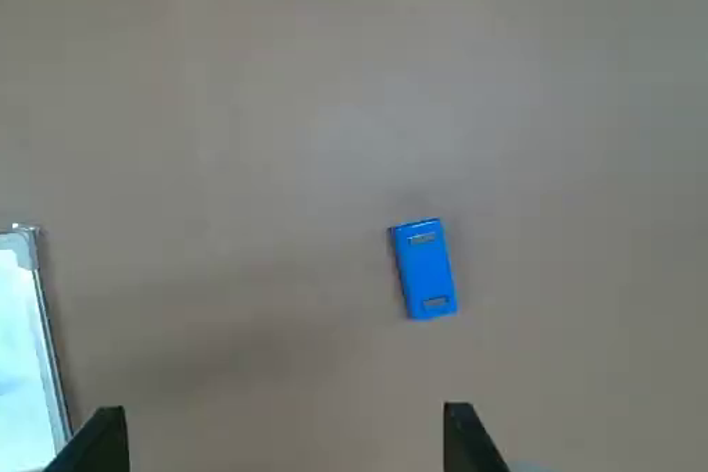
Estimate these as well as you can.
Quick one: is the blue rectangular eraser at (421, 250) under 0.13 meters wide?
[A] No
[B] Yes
[B]

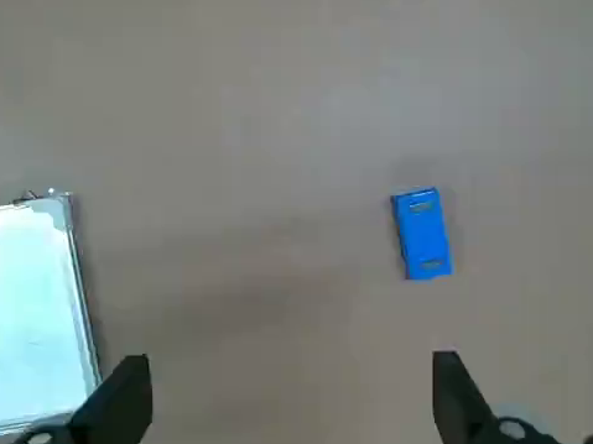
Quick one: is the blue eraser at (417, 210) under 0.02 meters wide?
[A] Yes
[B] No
[B]

